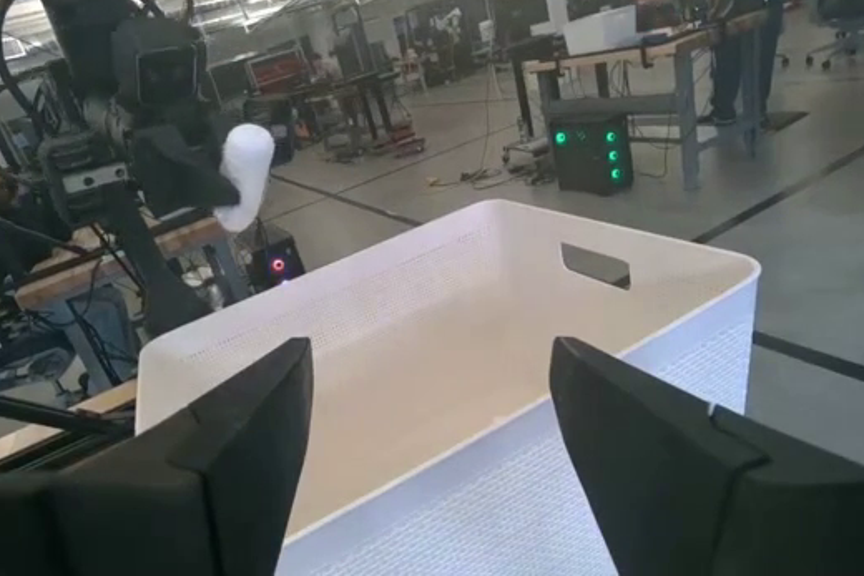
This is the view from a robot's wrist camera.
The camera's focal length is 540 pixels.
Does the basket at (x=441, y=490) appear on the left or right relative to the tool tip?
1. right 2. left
1
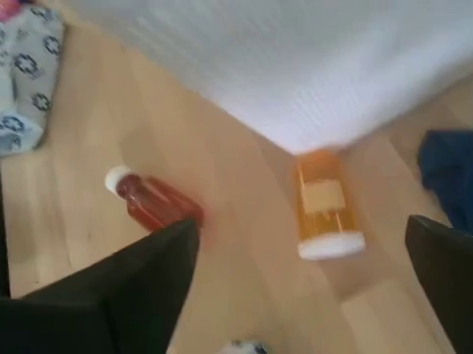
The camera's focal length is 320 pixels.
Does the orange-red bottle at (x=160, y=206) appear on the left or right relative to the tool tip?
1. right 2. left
2
